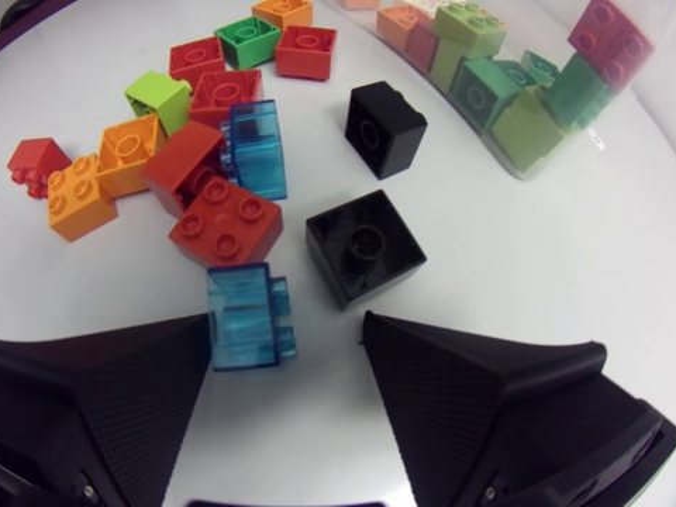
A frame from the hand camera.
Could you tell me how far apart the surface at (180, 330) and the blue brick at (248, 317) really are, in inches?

0.8 inches

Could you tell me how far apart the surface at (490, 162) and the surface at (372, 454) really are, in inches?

6.0 inches

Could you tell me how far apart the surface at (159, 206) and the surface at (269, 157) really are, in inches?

2.4 inches

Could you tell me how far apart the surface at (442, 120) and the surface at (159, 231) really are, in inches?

6.3 inches

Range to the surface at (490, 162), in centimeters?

15.9 centimeters

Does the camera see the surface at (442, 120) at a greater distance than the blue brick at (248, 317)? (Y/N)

Y

